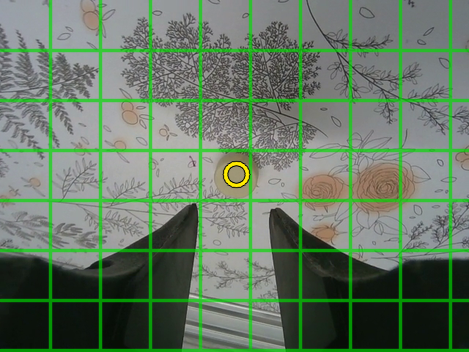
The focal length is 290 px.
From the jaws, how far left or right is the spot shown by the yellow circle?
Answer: Right by 0.2 centimeters.
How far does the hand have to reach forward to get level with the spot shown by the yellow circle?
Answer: 4.3 centimeters.
